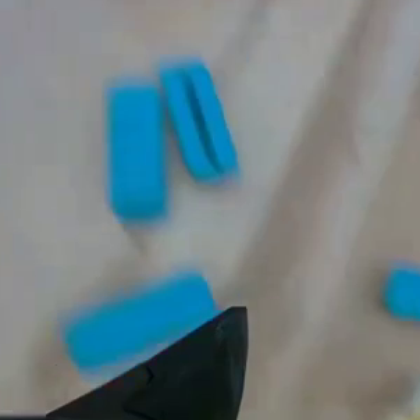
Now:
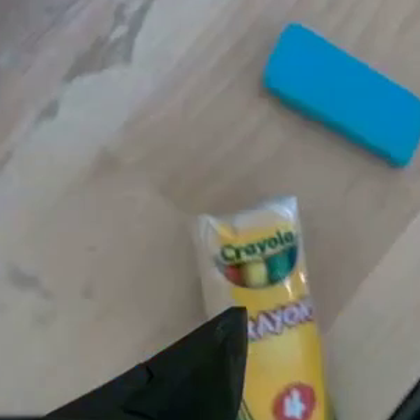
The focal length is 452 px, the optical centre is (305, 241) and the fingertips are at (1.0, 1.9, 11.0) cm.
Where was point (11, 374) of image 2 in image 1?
out of view
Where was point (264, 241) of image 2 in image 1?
out of view
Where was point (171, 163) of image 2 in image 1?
[344, 379]
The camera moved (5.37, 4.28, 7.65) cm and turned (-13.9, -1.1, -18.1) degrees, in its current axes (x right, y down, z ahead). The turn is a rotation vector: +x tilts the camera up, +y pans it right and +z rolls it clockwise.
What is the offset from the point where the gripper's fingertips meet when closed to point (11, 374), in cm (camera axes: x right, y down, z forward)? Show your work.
Same point in image 1: out of view, so can't triangulate
Depth ≈ 14.7 cm
Right of the camera ≈ -9.7 cm
Down from the camera ≈ 4.4 cm
From the fingertips = (right, down, depth) − fingertips = (-9.7, 4.4, 14.7) − (1.0, 1.9, 11.0) = (-10.7, 2.5, 3.7) cm
Is that point where the fingertips would close? no
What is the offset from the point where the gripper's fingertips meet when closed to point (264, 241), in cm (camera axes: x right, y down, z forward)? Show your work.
Same point in image 1: out of view, so can't triangulate
Depth ≈ 14.1 cm
Right of the camera = (x − centre x) × depth / focal length = (264 − 305) × 14.1 / 452 = -1.3 cm
Down from the camera = (y − centre y) × depth / focal length = (241 − 241) × 14.1 / 452 = 0.0 cm
From the fingertips = (right, down, depth) − fingertips = (-1.3, 0.0, 14.1) − (1.0, 1.9, 11.0) = (-2.3, -1.9, 3.1) cm
Is that point where the fingertips would close? no
